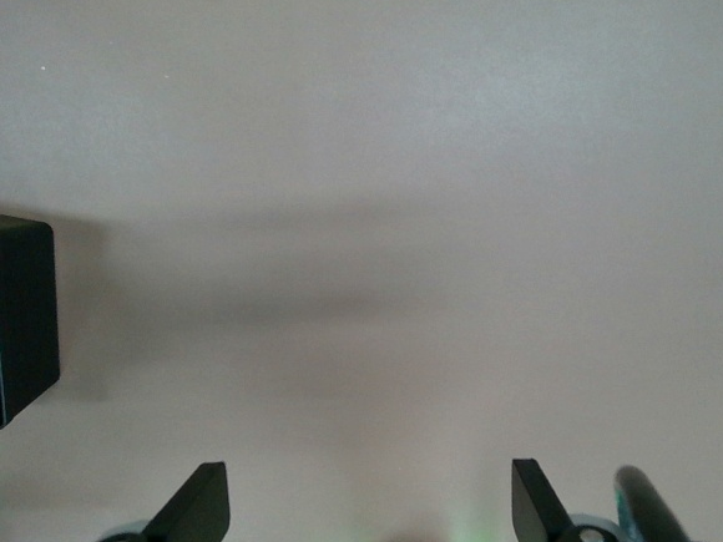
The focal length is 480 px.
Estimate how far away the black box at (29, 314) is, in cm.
59.1
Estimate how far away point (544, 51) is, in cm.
51.3
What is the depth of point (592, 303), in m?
0.592
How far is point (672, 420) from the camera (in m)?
0.634
